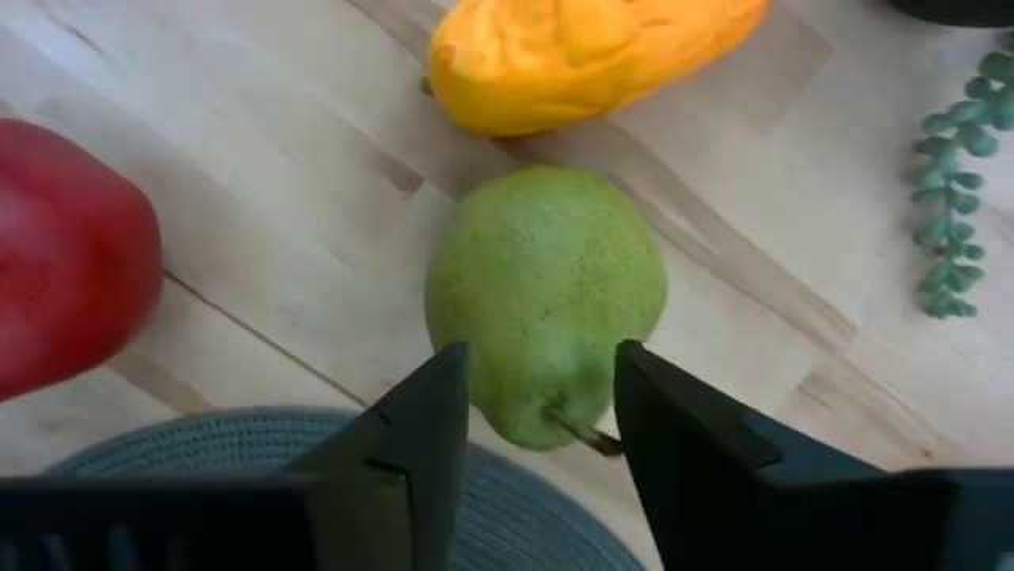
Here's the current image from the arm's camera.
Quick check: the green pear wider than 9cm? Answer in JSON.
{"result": false}
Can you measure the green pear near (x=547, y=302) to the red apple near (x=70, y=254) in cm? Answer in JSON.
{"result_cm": 12.6}
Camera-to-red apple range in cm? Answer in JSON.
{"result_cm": 13.5}
